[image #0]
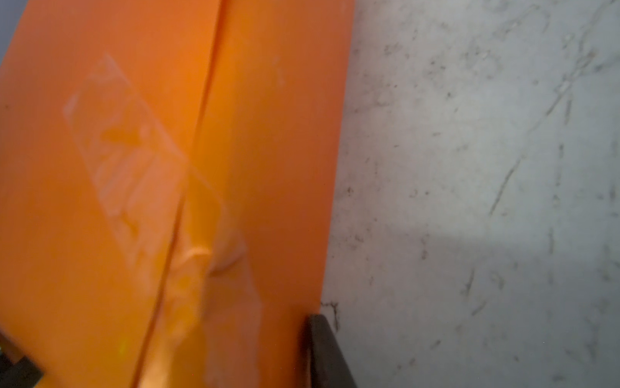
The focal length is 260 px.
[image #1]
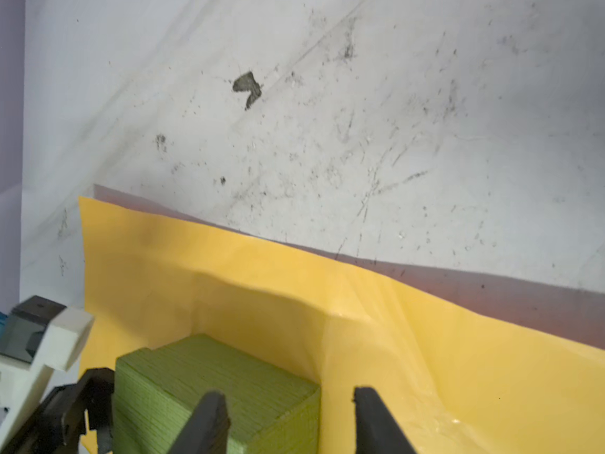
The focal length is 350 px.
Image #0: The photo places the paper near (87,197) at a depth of 69 mm.
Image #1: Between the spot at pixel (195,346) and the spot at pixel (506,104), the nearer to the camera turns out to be the spot at pixel (506,104).
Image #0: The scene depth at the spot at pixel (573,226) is 87 mm.
